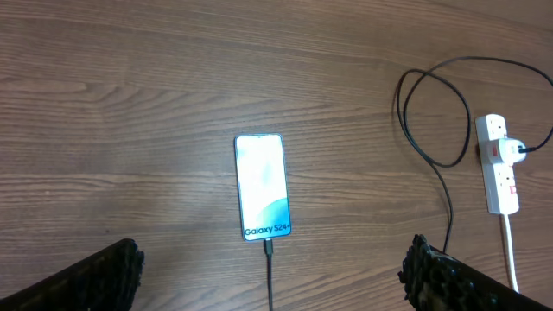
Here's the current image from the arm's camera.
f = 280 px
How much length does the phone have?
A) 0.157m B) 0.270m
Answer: A)
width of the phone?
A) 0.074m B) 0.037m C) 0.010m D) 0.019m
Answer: A)
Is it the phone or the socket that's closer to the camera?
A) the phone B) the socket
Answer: A)
